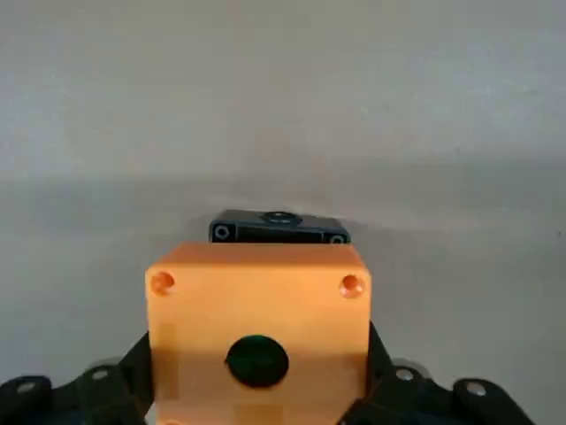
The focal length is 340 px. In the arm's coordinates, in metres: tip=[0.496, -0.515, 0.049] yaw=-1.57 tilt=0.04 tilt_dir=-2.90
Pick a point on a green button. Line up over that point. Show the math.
Green button: pixel (256, 361)
Where the gripper would land: (266, 328)
Offset right in the picture ≈ -0.001 m
Offset up in the picture ≈ 0.008 m (as if seen from straight overhead; perspective puts the point's pixel below the landing spot)
Picture right, in the arm's axes = (cos(yaw), sin(yaw)) = (cos(-1.57), sin(-1.57)) = (0.001, -1.000)
Picture up, in the arm's axes = (-sin(yaw), cos(yaw)) = (1.000, 0.001)
Move = offset right × picture right + offset up × picture up = -0.001 × (0.001, -1.000) + 0.008 × (1.000, 0.001) = (0.008, 0.001) m
Goal = tip + move = (0.496, -0.515) + (0.008, 0.001) = (0.504, -0.514) m
Distance to move = √(0.008² + 0.001²) = 0.008 m
Lined up already (within 0.02 m)? 0.008 < 0.02, so yes
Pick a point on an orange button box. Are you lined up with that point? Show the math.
Orange button box: pixel (256, 291)
Where the gripper would land: (266, 328)
Offset right in the picture ≈ -0.001 m
Offset up in the picture ≈ 0.033 m
Picture right, in the arm's axes = (cos(yaw), sin(yaw)) = (cos(-1.57), sin(-1.57)) = (0.001, -1.000)
Picture up, in the arm's axes = (-sin(yaw), cos(yaw)) = (1.000, 0.001)
Move = offset right × picture right + offset up × picture up = -0.001 × (0.001, -1.000) + 0.033 × (1.000, 0.001) = (0.033, 0.001) m
Goal = tip + move = (0.496, -0.515) + (0.033, 0.001) = (0.529, -0.514) m
Distance to move = √(0.033² + 0.001²) = 0.033 m
Lined up (within 0.02 m)? 0.033 ≥ 0.02, so no
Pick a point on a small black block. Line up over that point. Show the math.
Small black block: pixel (279, 229)
Where the gripper would land: (266, 328)
Offset right in the picture ≈ 0.006 m
Offset up in the picture ≈ 0.042 m
Picture right, in the arm's axes = (cos(yaw), sin(yaw)) = (cos(-1.57), sin(-1.57)) = (0.001, -1.000)
Picture up, in the arm's axes = (-sin(yaw), cos(yaw)) = (1.000, 0.001)
Move = offset right × picture right + offset up × picture up = 0.006 × (0.001, -1.000) + 0.042 × (1.000, 0.001) = (0.042, -0.006) m
Goal = tip + move = (0.496, -0.515) + (0.042, -0.006) = (0.538, -0.521) m
Distance to move = √(0.042² + (-0.006)²) = 0.042 m
Lined up already (within 0.02 m)? 0.042 ≥ 0.02, so no
